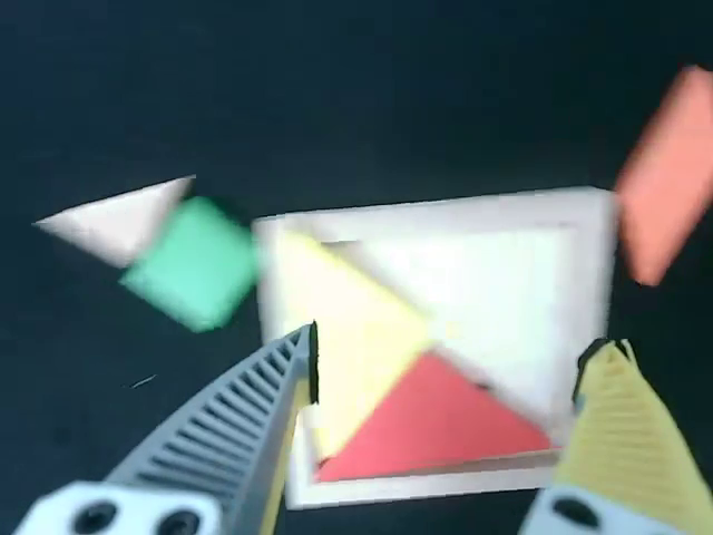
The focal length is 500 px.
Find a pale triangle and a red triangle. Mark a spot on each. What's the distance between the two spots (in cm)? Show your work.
Pale triangle: pixel (111, 217), depth ~ 19.4 cm
Red triangle: pixel (436, 419), depth ~ 21.6 cm
Difference in the image plane ~ 15.3 cm
Depth difference = 21.6 - 19.4 = 2.2 cm
Distance = sqrt(difference in the image plane**2 + depth difference**2) = sqrt(15.3**2 + 2.2**2) = 15.5 cm
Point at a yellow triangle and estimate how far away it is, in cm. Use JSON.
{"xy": [347, 333], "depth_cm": 20.6}
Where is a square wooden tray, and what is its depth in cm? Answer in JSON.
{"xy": [446, 206], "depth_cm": 19.4}
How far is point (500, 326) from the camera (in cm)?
20.6
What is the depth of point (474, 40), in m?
0.179
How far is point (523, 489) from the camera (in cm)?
22.8
